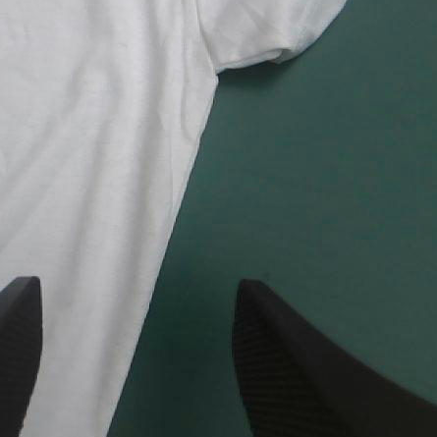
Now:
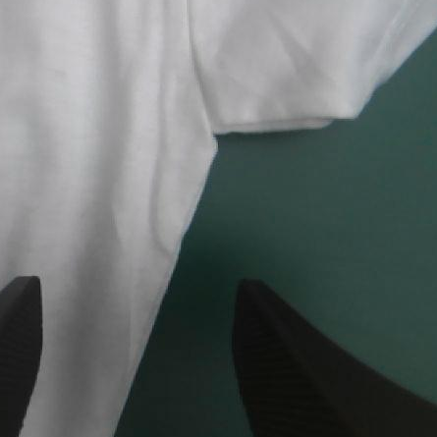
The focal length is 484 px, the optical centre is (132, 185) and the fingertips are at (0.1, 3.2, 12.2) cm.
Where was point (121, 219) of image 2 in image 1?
[164, 118]
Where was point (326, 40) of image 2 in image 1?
[271, 8]
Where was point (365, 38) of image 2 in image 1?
[293, 8]
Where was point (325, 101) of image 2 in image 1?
[274, 40]
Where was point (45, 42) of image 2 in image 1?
[116, 30]
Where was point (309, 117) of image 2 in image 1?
[267, 51]
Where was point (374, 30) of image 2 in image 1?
[298, 5]
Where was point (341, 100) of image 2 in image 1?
[283, 39]
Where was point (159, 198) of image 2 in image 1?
[185, 108]
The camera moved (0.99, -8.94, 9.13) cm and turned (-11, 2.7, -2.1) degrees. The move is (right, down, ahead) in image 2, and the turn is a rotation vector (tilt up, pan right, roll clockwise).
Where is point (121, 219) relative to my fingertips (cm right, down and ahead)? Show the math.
Same point in image 1: (164, 118)
Lens distortion: small
With the camera's turn undone = (164, 118) rotated by (11, -2.7, 2.1) degrees = (146, 21)
Disparity in y = 21 - 219 = -198 px
Pixels from centre = 21 - 185 = -164 px
Depth = (focal length * move down - pixels from centre * move ahead) / disparity = (484 * (-8.94) - (-164) * 9.13) / (-198) = (-4326.96 - (-1497.32)) / (-198) = -2829.64 / (-198) = 14.3 cm
Right of the camera = (x - centre x) * depth / focal length = (121 - 132) * 14.3 / 484 = -0.3 cm
Down from the camera = (y - centre y) * depth / focal length = (219 - 185) * 14.3 / 484 = 1.0 cm
Offset = (right, down, depth) - fingertips = (-0.3, 1.0, 14.3) - (0.1, 3.2, 12.2) = (-0.4, -2.2, 2.1) cm
Would closing now pinch that exact spot? no
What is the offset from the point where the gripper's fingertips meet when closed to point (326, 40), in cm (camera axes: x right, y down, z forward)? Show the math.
Same point in image 1: (271, 8)
Lens distortion: small
With the camera's turn undone = (271, 8) rotated by (11, -2.7, 2.1) degrees = (267, -98)
Disparity in y = -98 - 40 = -138 px
Pixels from centre = -98 - 185 = -283 px
Depth = (focal length * move down - pixels from centre * move ahead) / disparity = (484 * (-8.94) - (-283) * 9.13) / (-138) = (-4326.96 - (-2583.79)) / (-138) = -1743.17 / (-138) = 12.6 cm
Right of the camera = (x - centre x) * depth / focal length = (326 - 132) * 12.6 / 484 = 5.1 cm
Down from the camera = (y - centre y) * depth / focal length = (40 - 185) * 12.6 / 484 = -3.8 cm
Offset = (right, down, depth) - fingertips = (5.1, -3.8, 12.6) - (0.1, 3.2, 12.2) = (5.0, -7.0, 0.4) cm
Would closing now pinch that exact spot? no
